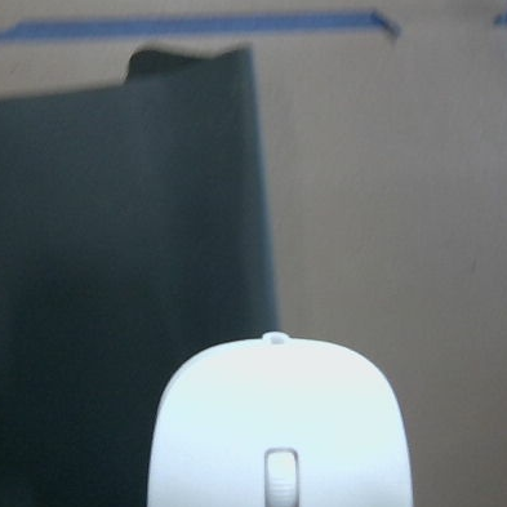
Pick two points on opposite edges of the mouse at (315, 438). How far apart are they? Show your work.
True size ≈ 5.3 cm
Edges: (154, 438), (405, 438)
Size in the image = 405 - 154 = 251 px
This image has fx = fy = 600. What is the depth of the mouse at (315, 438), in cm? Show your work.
Depth = focal length * true size / size in the image = 600 * 5.3 / 251 = 12.7 cm
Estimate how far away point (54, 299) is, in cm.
21.8
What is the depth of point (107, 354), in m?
0.216
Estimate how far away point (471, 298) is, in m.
0.265
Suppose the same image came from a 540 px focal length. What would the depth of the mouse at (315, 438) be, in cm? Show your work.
Depth = focal length * true size / size in the image = 540 * 5.3 / 251 = 11.4 cm
